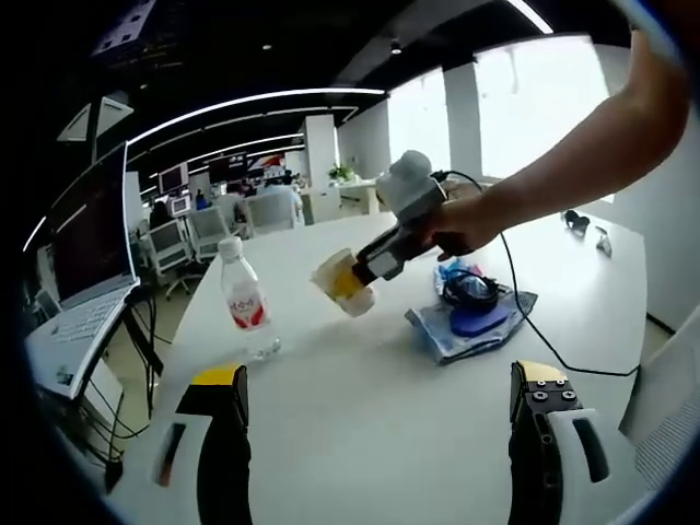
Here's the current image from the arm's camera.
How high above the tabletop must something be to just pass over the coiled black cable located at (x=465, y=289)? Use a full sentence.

The top of the coiled black cable located at (x=465, y=289) is 4.1 cm above the tabletop.

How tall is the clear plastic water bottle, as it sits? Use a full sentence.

As it sits, the clear plastic water bottle is 17.1 cm tall.

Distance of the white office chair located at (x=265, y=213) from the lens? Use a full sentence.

The white office chair located at (x=265, y=213) sits 196.3 cm from the camera.

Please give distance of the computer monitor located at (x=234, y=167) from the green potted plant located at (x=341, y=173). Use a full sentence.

The 3D distance between the computer monitor located at (x=234, y=167) and the green potted plant located at (x=341, y=173) comes to 172.5 cm.

